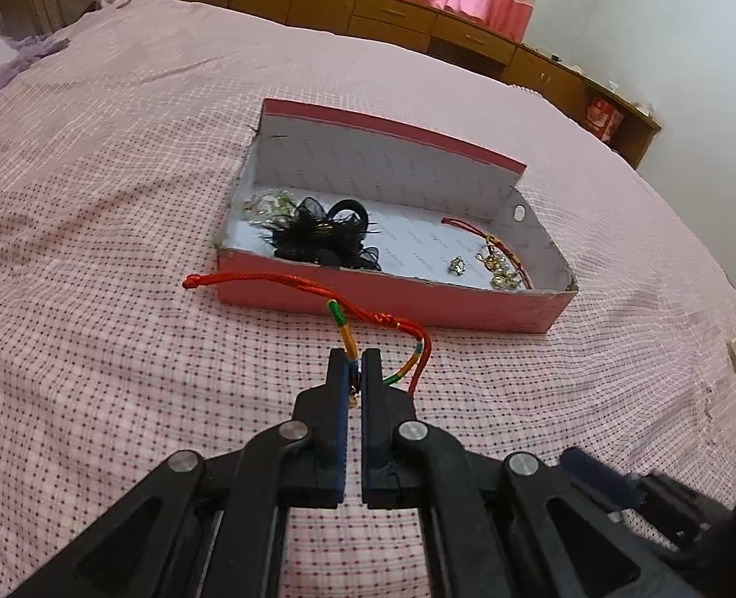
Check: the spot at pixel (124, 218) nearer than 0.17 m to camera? no
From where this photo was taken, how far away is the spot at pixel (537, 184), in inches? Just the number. 19.3
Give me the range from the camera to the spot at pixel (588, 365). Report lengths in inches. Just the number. 10.7
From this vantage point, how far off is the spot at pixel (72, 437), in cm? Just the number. 11.8
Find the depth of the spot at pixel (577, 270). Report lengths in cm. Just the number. 36.1
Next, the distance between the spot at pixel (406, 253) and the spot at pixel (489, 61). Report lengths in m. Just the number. 2.408
